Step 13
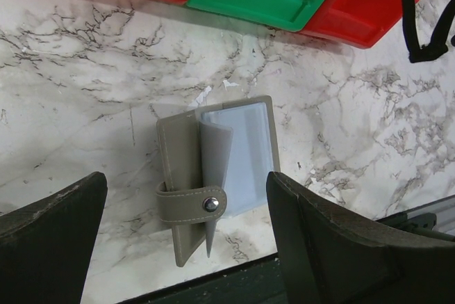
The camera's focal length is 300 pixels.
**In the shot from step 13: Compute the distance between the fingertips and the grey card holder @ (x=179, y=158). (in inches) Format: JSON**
{"answer_in": 1.7}

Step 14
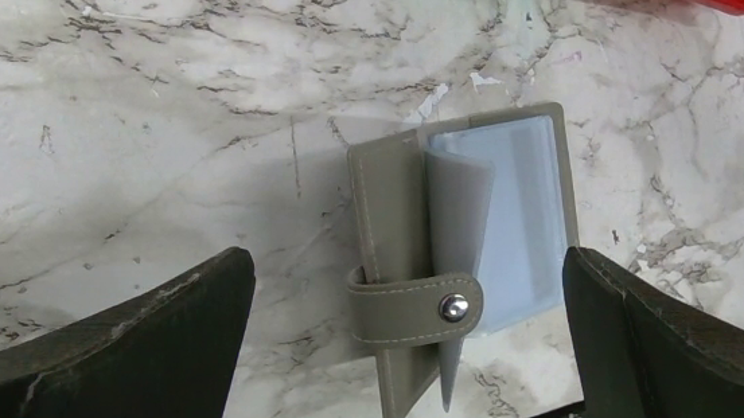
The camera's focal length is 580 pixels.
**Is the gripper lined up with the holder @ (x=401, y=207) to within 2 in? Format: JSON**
{"answer": true}

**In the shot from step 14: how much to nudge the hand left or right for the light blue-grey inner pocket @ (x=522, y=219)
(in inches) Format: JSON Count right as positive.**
{"right_in": 1.9}

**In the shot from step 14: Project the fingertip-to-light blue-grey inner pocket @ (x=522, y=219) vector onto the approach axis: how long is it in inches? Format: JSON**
{"answer_in": 3.3}

